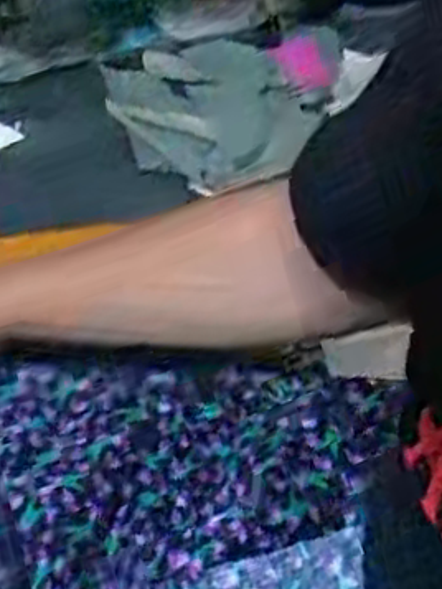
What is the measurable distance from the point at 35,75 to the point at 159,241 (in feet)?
1.594

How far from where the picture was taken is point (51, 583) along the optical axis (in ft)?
1.907

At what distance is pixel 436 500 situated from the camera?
0.287 meters

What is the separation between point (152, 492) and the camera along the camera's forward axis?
2.088 feet

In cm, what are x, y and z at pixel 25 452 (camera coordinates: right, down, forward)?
(-11.9, 9.7, 64.3)

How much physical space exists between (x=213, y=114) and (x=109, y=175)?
105 millimetres

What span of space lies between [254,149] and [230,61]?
98 mm

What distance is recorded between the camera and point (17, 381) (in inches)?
27.03

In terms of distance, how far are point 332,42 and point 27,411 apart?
46.7 centimetres

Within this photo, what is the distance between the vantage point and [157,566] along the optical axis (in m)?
0.520

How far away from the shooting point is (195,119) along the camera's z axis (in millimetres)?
921

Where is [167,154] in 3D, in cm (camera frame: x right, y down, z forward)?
(-4.6, -11.9, 90.9)

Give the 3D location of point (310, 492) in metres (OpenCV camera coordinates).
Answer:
(0.046, 0.102, 0.552)

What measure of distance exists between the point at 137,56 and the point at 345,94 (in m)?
0.190

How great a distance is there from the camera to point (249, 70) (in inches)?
37.76

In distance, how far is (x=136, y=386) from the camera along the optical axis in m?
0.673

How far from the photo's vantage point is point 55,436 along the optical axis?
652 mm
